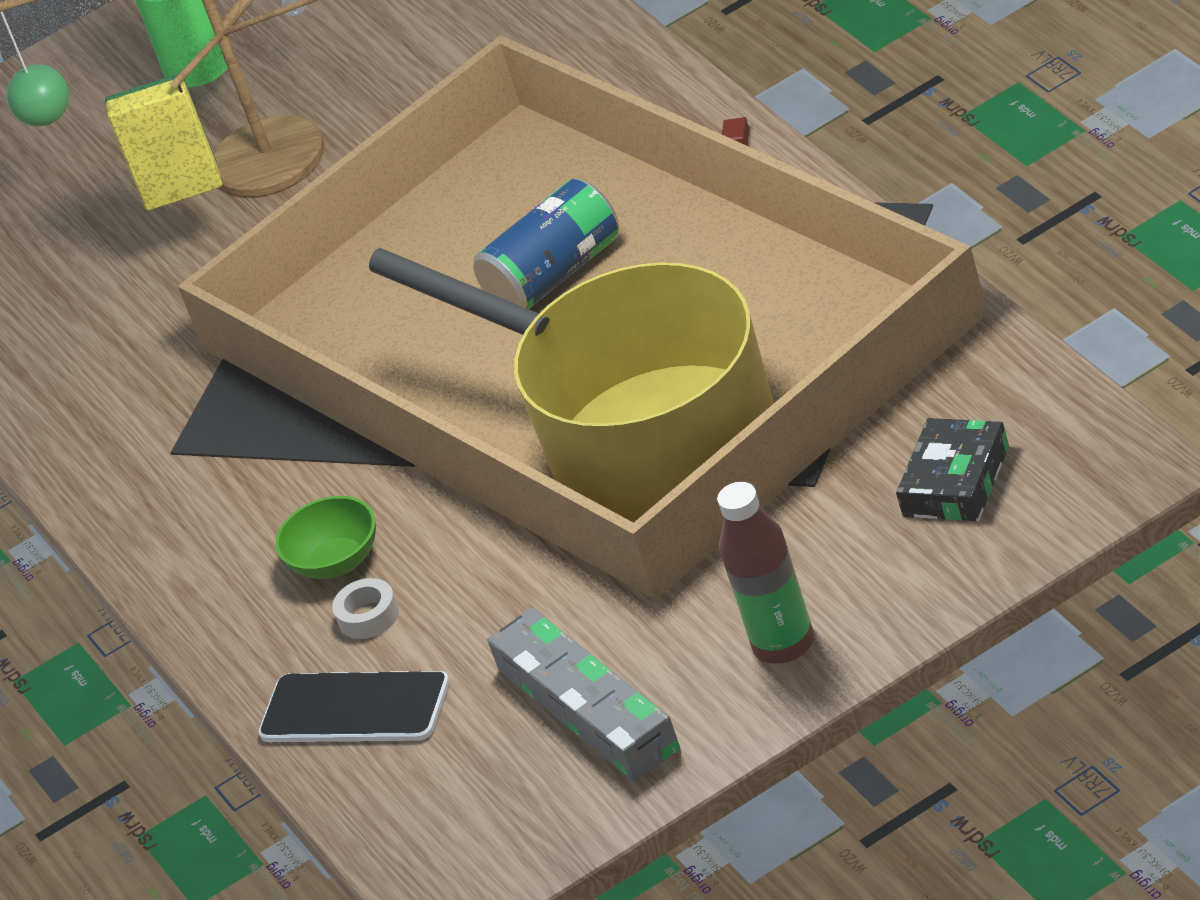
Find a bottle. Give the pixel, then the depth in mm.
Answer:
(762,577), 3560 mm

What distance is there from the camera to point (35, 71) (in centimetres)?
418.3

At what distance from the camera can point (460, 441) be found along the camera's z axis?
3.806m

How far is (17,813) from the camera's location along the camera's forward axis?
5.008m

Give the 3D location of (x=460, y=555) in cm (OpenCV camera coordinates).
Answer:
(-11.6, 8.7, 381.3)

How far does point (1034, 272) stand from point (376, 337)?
1387 millimetres

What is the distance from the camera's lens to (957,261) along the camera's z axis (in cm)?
381.7

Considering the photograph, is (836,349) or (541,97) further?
(541,97)

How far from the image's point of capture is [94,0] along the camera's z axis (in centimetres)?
527.1

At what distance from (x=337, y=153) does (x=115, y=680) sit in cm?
105.0

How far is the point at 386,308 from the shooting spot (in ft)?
13.380

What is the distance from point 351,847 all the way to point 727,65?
7.444 feet

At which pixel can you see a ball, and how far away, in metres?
(37, 95), 4.175 metres

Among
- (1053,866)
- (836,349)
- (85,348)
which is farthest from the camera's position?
(1053,866)

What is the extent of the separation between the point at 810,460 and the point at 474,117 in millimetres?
611

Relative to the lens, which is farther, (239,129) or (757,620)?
(239,129)

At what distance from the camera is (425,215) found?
13.663 feet

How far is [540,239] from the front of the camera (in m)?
3.996

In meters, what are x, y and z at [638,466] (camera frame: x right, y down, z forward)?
(0.031, 0.013, 3.730)
